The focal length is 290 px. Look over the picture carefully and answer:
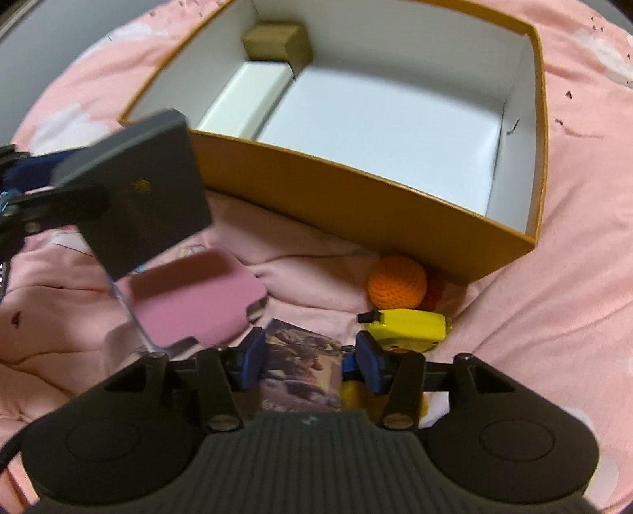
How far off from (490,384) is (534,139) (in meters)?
0.148

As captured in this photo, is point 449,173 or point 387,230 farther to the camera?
point 449,173

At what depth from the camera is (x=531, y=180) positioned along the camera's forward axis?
4.81 inches

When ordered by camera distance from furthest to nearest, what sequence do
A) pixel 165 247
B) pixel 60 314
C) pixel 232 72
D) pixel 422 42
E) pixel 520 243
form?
pixel 232 72
pixel 422 42
pixel 60 314
pixel 165 247
pixel 520 243

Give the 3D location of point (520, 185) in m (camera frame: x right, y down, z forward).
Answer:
(0.126, -0.049, 0.142)

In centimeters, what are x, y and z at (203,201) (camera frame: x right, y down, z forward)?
(-6.1, -3.6, 15.7)

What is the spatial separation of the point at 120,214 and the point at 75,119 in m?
0.230

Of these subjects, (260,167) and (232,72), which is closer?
(260,167)

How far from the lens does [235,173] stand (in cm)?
20.0

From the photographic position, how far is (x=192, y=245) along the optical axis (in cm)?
25.1

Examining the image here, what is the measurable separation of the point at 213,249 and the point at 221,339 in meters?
0.081

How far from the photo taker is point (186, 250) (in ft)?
0.813

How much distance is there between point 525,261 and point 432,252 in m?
0.072

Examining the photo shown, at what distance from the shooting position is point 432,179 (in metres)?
0.235

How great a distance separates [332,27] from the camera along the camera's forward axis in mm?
243

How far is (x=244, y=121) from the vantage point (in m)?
0.262

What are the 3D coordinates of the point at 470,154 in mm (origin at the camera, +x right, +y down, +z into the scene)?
(148, -103, 231)

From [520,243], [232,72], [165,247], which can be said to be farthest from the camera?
[232,72]

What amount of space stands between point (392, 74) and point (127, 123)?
0.269m

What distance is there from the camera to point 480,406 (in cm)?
5.5

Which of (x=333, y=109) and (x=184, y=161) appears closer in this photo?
(x=184, y=161)

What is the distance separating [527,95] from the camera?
0.149m

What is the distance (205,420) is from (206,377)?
0.024 meters
